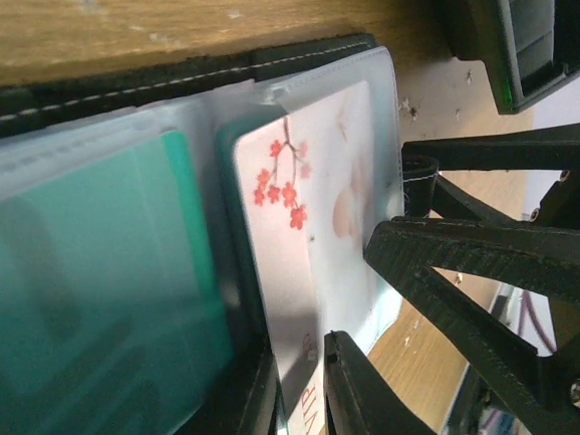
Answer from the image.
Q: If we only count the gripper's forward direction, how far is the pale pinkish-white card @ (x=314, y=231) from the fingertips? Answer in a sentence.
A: Ignoring sideways offset, the pale pinkish-white card @ (x=314, y=231) is ahead of the fingertips along the gripper's axis by 0.006 m.
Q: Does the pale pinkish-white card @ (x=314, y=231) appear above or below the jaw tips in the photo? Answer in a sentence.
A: The pale pinkish-white card @ (x=314, y=231) appears above the jaw tips in the photo.
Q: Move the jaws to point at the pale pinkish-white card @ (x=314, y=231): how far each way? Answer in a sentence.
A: Lining the jaws up with the pale pinkish-white card @ (x=314, y=231) requires a translation of 0.003 m to the right and 0.031 m up.
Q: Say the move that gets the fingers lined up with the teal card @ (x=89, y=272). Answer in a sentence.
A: The horizontal and vertical correction to target the teal card @ (x=89, y=272) is 0.028 m to the left and 0.043 m up.
